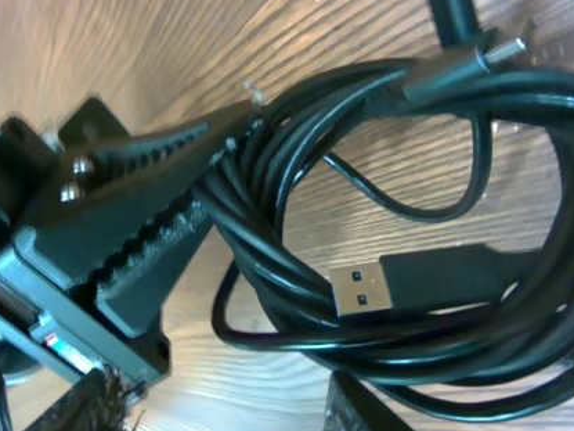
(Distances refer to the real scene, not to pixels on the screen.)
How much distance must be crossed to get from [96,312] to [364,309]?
0.079m

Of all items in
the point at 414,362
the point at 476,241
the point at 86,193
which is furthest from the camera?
the point at 476,241

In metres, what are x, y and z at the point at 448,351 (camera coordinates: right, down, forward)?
(0.037, 0.032, 0.109)

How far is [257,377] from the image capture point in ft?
1.145

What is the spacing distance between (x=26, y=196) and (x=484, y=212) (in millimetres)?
174

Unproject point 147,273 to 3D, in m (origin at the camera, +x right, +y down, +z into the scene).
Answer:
(-0.043, 0.018, 0.133)

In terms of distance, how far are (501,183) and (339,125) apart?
8.0cm

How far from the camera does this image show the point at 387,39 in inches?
7.49

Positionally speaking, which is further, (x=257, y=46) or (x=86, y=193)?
(x=257, y=46)

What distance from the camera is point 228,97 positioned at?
0.261 m

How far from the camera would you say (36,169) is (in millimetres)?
148

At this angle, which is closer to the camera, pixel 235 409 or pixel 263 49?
pixel 263 49

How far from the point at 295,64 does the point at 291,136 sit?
0.101 metres

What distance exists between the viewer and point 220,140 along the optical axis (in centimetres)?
13.6

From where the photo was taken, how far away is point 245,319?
330mm

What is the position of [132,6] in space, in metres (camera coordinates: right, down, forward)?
(-0.104, -0.140, 0.292)

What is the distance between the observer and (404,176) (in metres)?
0.207

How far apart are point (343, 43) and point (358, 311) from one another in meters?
0.132

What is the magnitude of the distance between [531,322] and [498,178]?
8.5 centimetres

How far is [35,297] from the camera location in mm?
121

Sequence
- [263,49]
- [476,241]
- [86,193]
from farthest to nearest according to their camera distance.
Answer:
[263,49]
[476,241]
[86,193]

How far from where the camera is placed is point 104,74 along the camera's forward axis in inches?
13.55

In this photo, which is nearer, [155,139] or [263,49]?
[155,139]
